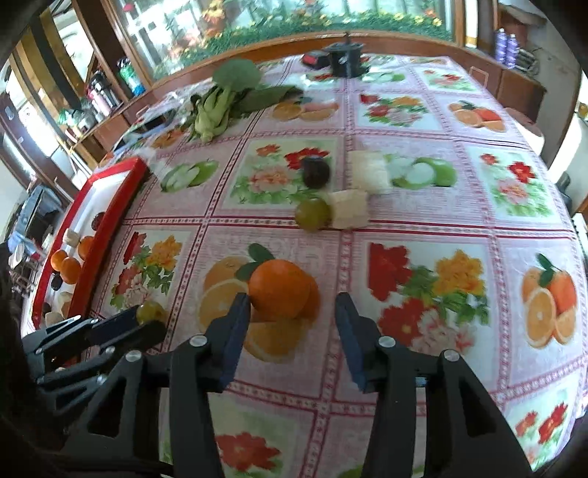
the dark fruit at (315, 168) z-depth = 6.7 inches
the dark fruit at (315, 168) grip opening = 0.9 inches
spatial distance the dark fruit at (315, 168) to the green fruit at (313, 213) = 1.7 inches
